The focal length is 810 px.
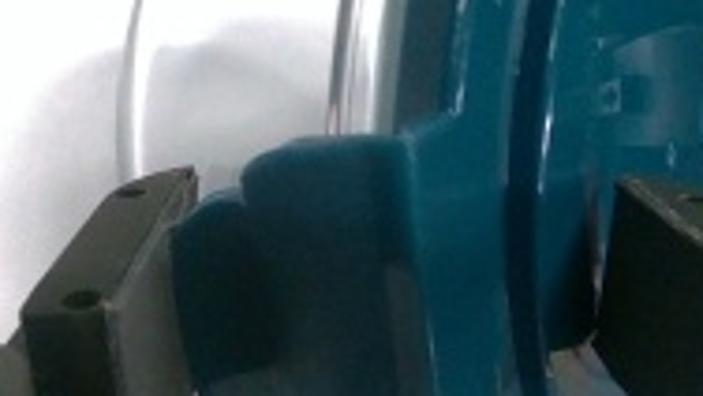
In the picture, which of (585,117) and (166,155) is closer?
(585,117)

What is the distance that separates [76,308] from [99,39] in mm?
99

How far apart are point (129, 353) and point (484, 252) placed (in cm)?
3.9

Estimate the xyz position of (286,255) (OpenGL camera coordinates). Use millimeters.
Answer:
(-7, -6, -84)

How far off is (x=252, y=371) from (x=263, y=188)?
0.026 m

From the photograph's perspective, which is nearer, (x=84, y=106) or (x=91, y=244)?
(x=91, y=244)

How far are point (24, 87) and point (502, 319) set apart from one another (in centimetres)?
10.0

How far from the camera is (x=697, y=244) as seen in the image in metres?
0.086

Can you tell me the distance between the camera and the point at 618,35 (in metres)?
0.114

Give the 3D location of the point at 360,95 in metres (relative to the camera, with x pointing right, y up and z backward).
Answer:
(0.001, 0.011, -0.090)

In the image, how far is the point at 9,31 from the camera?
0.150 metres

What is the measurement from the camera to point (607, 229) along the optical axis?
119mm

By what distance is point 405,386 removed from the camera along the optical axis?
0.083 m

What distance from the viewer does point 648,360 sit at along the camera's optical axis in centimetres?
9.8

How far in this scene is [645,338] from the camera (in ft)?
0.324

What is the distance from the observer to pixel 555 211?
0.101m

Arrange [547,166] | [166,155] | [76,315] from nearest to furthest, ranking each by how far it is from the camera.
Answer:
[76,315] < [547,166] < [166,155]

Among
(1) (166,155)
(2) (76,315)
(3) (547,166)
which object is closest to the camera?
(2) (76,315)

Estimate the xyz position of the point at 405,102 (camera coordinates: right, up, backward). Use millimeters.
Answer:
(6, 10, -87)

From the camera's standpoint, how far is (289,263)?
0.084 metres

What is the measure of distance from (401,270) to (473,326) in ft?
0.047

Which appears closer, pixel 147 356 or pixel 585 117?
pixel 147 356
